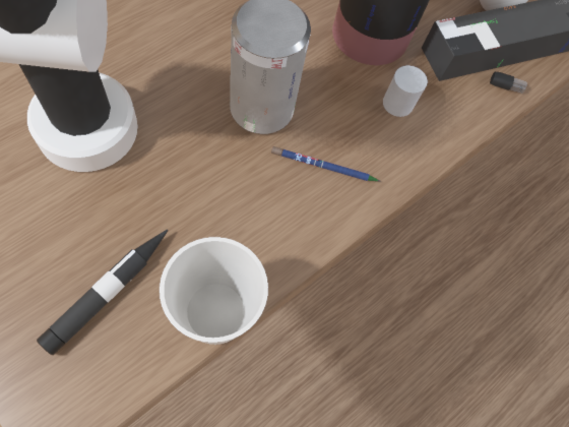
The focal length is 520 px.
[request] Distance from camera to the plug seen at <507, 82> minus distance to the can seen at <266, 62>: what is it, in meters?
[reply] 0.149 metres
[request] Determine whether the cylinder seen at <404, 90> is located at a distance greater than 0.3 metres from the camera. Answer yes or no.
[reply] Yes
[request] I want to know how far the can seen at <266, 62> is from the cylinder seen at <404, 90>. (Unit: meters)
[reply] 0.162 metres
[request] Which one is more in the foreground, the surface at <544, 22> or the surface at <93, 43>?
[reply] The surface at <93, 43>
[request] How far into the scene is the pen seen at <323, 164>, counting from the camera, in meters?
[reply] 0.512 metres
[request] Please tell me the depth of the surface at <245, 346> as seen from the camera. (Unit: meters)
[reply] 1.258 metres
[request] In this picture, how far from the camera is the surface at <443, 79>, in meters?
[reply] 0.577 metres
